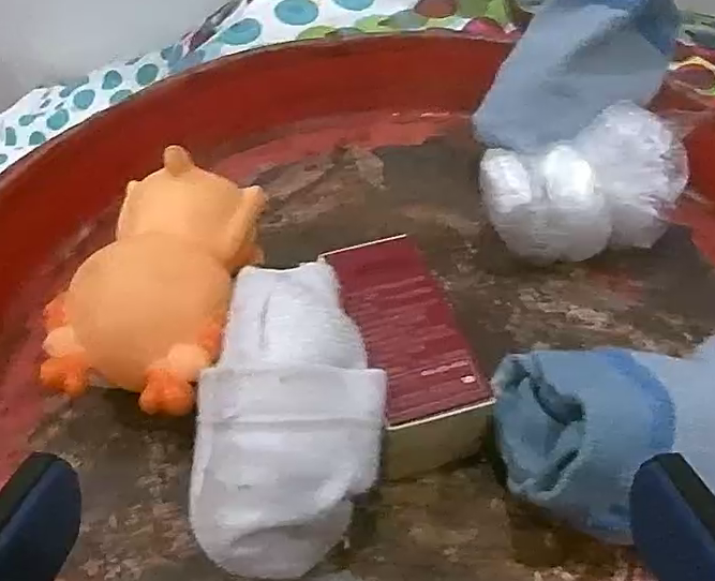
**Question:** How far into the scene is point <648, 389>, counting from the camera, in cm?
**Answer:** approximately 13.3 cm

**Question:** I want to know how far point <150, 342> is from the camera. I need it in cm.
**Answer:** approximately 16.6 cm

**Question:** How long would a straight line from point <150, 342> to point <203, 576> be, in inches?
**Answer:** approximately 2.5 in

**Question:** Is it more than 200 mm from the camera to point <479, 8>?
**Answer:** yes

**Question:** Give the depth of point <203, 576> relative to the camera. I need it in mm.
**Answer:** approximately 155 mm

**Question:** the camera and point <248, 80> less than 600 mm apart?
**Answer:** yes

